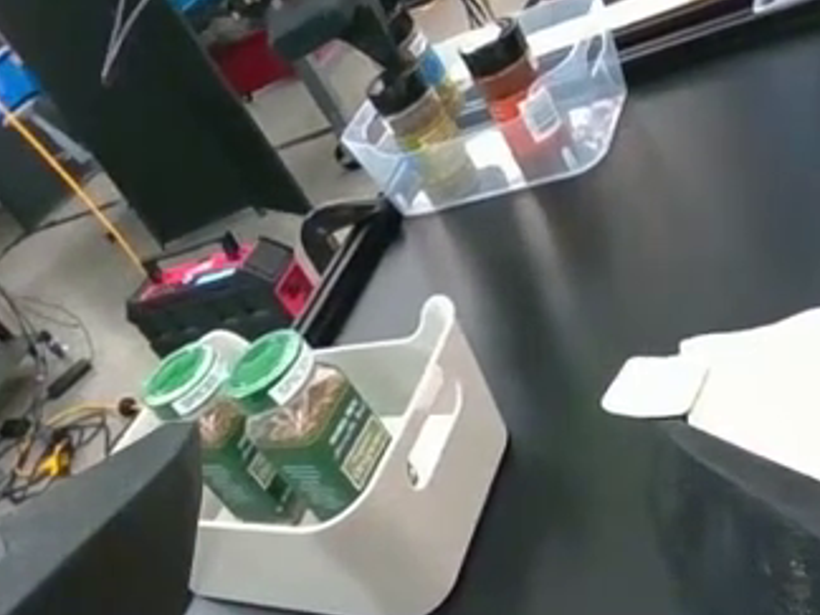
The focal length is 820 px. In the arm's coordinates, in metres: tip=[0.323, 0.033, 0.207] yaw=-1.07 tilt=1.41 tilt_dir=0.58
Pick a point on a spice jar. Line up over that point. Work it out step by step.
Spice jar: pixel (320, 434)
Where the gripper would land: below the picture
Error right in the picture ≈ -0.099 m
Error up in the picture ≈ 0.213 m
Picture right, in the arm's axes = (cos(yaw), sin(yaw)) = (cos(-1.07), sin(-1.07)) = (0.480, -0.877)
Picture up, in the arm's axes = (-sin(yaw), cos(yaw)) = (0.877, 0.480)
Move = error right · picture right + error up · picture up = -0.099 · (0.480, -0.877) + 0.213 · (0.877, 0.480) = (0.139, 0.189) m
Goal = tip + move = (0.323, 0.033) + (0.139, 0.189) = (0.462, 0.222) m
Length of the move = √(0.139² + 0.189²) = 0.235 m
Lined up before the move (within 0.02 m)? 0.235 ≥ 0.02, so no
